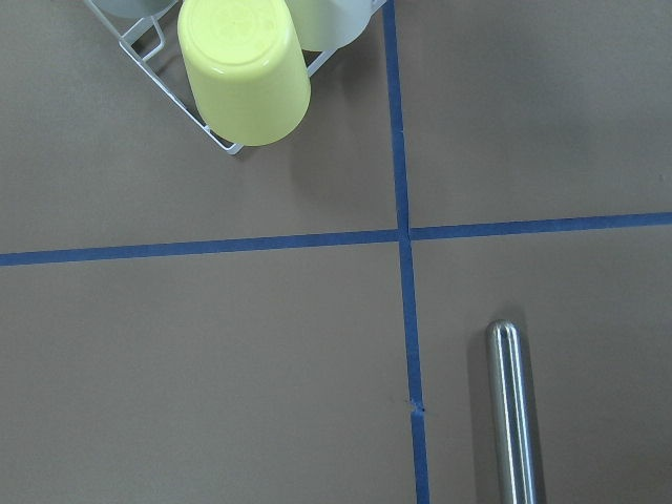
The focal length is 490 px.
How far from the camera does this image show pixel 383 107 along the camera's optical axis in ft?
1.29

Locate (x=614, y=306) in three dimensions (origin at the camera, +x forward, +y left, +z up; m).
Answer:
(0.377, -0.215, -0.040)

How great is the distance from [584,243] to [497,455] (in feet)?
0.58

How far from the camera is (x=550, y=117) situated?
0.39m

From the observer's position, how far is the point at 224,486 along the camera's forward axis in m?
0.38

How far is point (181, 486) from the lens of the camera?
1.241 ft

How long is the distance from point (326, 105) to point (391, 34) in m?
0.08

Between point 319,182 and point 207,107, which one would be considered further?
point 319,182

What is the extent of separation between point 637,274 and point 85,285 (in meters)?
0.44

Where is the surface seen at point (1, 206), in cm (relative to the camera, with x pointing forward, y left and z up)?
(40.0, 27.5, 4.0)

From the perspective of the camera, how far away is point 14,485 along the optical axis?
383mm

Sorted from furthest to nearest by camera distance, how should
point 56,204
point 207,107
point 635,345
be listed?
point 56,204 → point 635,345 → point 207,107

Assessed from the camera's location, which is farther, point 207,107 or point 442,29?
point 442,29

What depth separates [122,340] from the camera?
388 millimetres

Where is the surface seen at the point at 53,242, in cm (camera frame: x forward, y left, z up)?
(39.6, 23.0, 1.0)

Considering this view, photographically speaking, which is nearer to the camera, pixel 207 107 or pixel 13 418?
pixel 207 107

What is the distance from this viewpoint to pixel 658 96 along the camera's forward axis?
38.7 centimetres

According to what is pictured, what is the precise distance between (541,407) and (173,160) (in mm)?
349

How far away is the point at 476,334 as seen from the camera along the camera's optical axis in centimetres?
37.9

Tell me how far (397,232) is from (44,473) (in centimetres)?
33.7

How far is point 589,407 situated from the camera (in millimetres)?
372

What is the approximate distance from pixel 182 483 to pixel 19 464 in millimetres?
132

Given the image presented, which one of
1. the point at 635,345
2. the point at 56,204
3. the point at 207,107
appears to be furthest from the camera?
the point at 56,204
